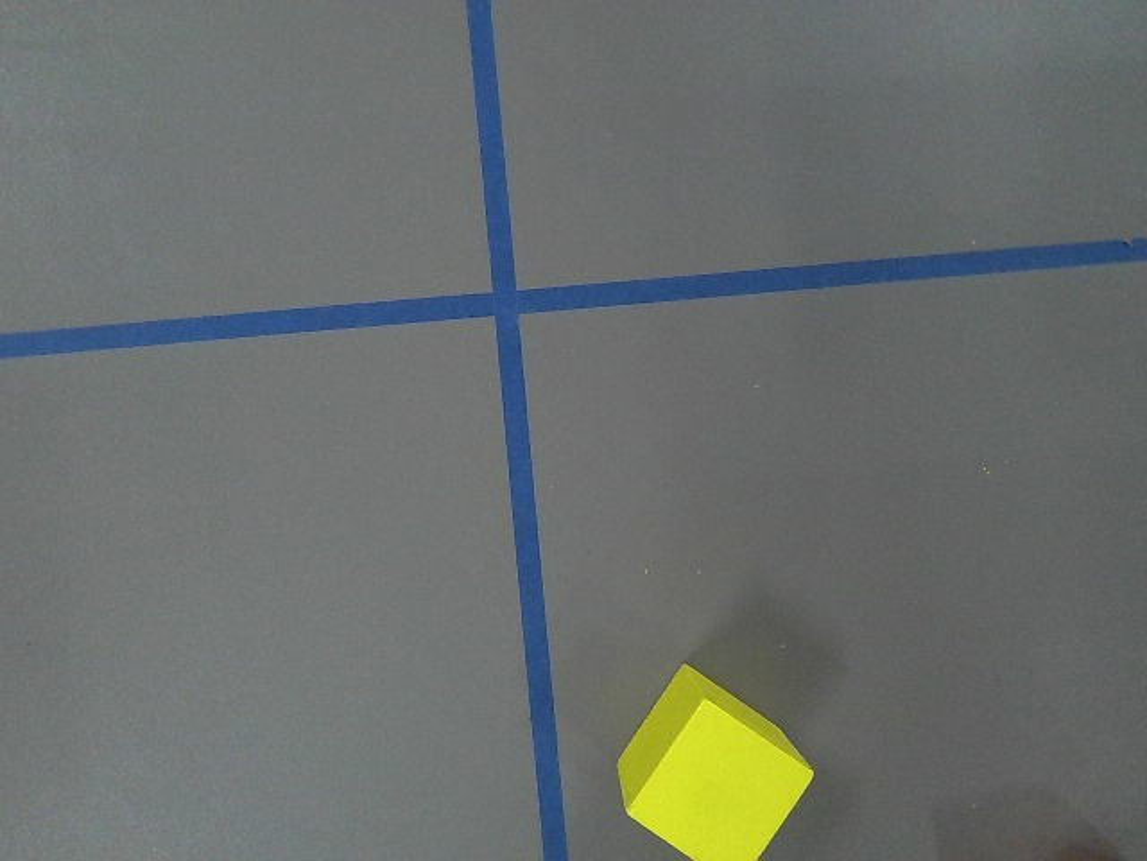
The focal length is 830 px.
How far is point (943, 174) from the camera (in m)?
0.350
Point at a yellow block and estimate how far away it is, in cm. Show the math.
Position in the image: (715, 774)
Endpoints: (638, 726), (782, 824)
Apparent size = √((782 − 638)² + (824 − 726)²) = 174 px
True size ≈ 6.6 cm
Depth = focal length × true size / apparent size = 830 × 6.6 / 174 = 31.5 cm
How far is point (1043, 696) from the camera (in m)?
0.350
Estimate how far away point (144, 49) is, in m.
0.342
